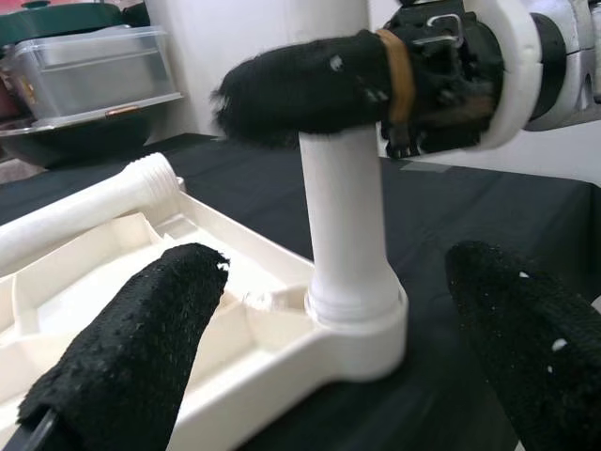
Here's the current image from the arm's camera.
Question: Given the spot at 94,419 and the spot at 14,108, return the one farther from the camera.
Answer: The spot at 14,108.

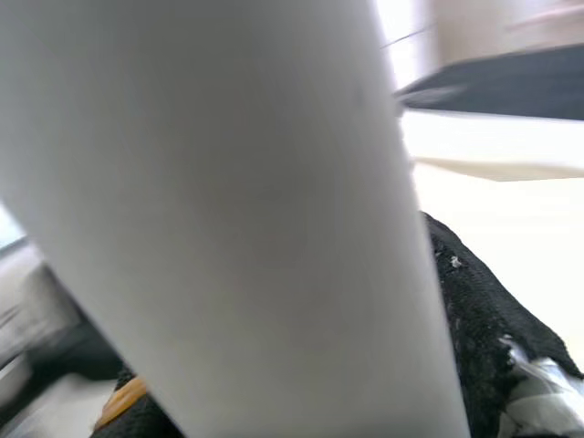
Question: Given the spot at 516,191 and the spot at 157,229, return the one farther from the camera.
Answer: The spot at 516,191.

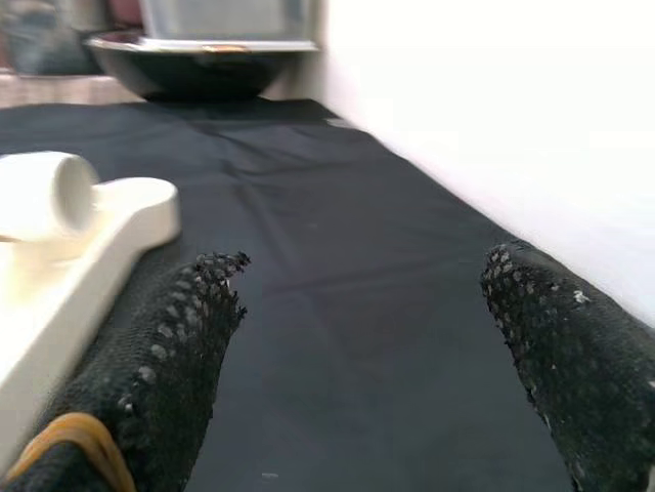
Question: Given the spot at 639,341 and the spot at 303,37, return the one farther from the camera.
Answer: The spot at 303,37.

